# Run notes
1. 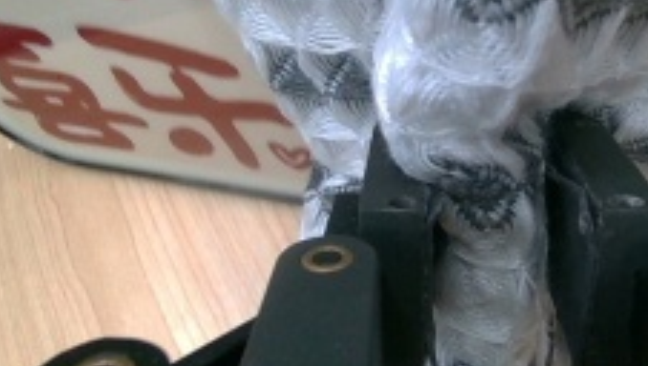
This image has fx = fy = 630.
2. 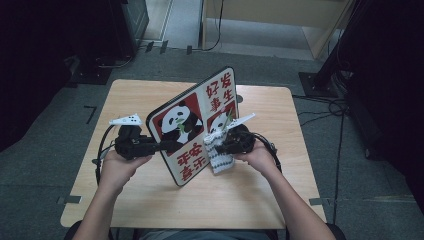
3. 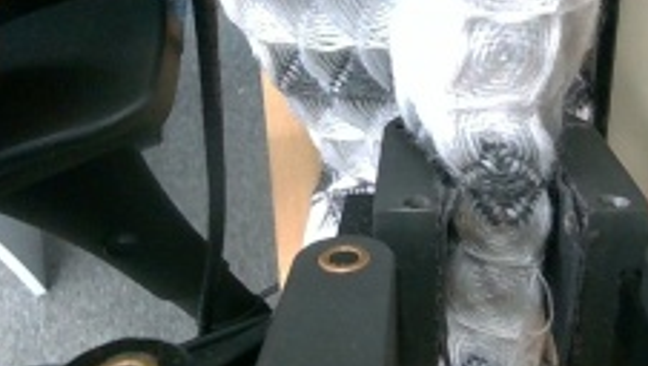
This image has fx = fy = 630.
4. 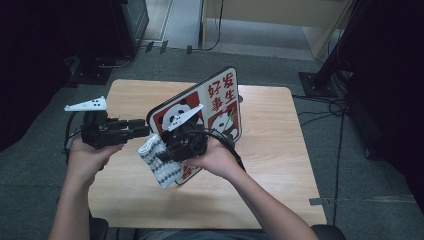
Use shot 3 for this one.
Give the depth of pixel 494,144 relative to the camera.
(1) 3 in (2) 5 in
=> 1
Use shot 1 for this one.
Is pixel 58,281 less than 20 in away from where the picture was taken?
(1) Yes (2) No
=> 1
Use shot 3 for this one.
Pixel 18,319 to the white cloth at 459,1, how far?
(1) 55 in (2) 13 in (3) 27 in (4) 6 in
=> 1
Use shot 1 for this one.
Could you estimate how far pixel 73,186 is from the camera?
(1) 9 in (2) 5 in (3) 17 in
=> 1
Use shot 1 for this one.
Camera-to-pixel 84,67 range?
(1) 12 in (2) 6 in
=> 2
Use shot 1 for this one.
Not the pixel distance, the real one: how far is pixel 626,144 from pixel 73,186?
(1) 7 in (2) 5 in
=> 1
